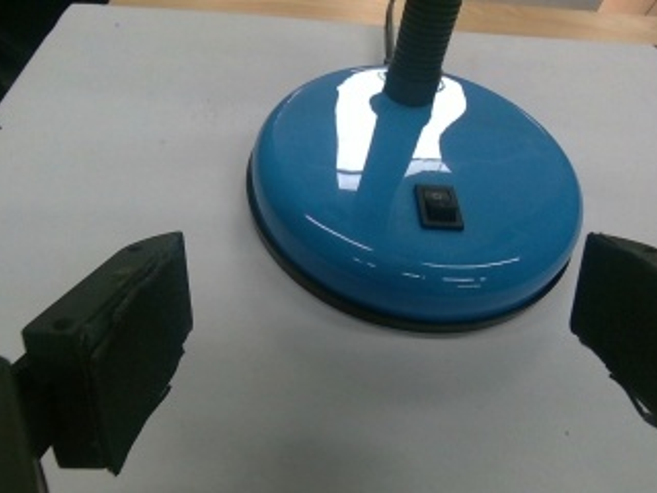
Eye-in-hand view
greater camera distance (pixel (237, 194), pixel (415, 446))	Pixel (237, 194).
sensor-to-pixel (175, 173) distance	197mm.
closer one (pixel (348, 229), pixel (214, 229))	Pixel (348, 229).
d(pixel (175, 173), pixel (348, 229))	89mm.
pixel (378, 177) z-depth	171mm.
measured depth of pixel (428, 276)	149mm.
